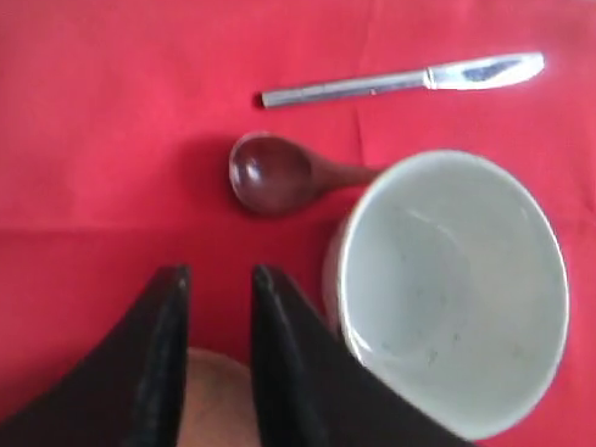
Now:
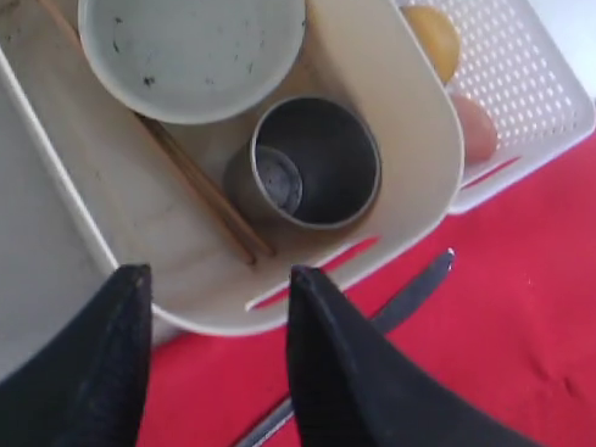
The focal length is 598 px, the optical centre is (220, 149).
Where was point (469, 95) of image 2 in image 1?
out of view
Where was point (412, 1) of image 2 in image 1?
out of view
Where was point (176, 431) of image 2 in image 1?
[232, 25]
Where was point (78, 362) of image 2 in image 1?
on the gripper
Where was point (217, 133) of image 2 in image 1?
out of view
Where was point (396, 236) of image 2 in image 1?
out of view
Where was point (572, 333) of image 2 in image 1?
out of view
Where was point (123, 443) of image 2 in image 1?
on the gripper
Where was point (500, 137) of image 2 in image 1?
out of view
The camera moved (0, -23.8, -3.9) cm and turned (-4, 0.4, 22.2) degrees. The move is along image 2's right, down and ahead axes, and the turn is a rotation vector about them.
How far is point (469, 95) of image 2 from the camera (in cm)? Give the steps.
In image 1: out of view, so can't triangulate
Depth by eye: about 43.1 cm
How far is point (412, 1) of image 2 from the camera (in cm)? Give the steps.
In image 1: out of view, so can't triangulate
Depth by eye: about 44.0 cm
